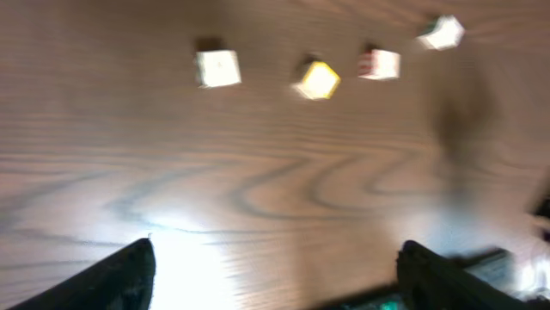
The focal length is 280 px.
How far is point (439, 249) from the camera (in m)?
0.47
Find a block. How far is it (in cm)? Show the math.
Pixel: (216, 61)
Edge pixels: (198, 70), (238, 65)
Size in the image = sqrt((238 - 198)**2 + (70 - 65)**2) = 40 px
Real size ~ 3.7 cm
Distance from the camera = focal length * real size / size in the image = 280 * 3.7 / 40 = 25.9 cm
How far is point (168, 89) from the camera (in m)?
0.27
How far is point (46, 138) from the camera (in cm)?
23.4
